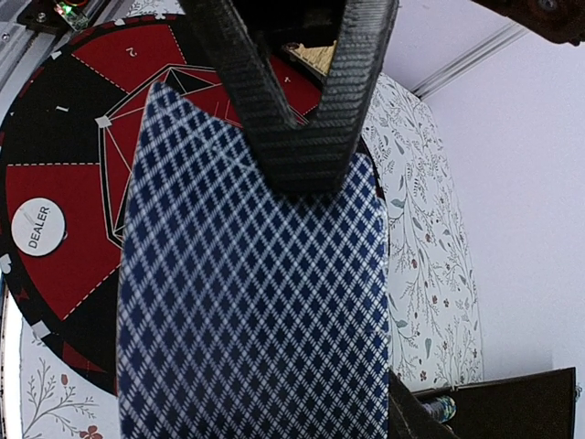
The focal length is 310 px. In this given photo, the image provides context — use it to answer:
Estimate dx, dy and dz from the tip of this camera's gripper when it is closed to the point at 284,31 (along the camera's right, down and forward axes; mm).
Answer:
(-5, -116, 1)

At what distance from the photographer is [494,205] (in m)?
0.555

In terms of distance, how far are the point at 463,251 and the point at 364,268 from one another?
1.967 ft

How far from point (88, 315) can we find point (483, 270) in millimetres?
654

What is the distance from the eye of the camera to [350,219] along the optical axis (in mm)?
70

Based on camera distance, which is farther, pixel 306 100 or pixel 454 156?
pixel 454 156

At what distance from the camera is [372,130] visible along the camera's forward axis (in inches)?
19.87

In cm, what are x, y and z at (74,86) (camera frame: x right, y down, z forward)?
(-21.5, -12.8, 23.4)

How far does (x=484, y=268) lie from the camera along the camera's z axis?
551 millimetres

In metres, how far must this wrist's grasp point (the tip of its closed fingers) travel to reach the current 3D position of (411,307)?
0.367

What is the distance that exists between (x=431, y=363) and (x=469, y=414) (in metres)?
0.103

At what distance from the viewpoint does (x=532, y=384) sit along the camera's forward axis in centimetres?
31.8

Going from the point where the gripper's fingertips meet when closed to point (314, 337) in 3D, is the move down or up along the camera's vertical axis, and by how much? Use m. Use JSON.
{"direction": "up", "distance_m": 0.028}

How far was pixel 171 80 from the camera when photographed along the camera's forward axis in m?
0.304

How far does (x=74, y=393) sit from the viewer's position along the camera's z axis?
0.541ft

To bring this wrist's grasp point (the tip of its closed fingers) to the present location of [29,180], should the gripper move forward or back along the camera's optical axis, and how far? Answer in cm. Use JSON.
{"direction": "forward", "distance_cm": 9.7}

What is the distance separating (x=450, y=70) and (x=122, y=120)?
0.744 metres

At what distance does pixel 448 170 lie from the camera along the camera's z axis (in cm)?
65.1

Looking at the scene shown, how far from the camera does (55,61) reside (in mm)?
225

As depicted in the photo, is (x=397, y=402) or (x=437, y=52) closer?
(x=397, y=402)

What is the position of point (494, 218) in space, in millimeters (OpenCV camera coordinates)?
(414, 1, 551)

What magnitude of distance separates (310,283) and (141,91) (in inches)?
11.98

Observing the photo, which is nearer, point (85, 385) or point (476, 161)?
point (85, 385)

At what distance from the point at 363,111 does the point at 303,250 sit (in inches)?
1.25

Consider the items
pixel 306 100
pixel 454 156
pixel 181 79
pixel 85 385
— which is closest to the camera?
pixel 85 385

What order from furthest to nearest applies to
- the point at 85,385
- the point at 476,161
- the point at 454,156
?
the point at 454,156, the point at 476,161, the point at 85,385

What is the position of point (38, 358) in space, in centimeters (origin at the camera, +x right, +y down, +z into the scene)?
(-18.7, 10.4, 15.8)
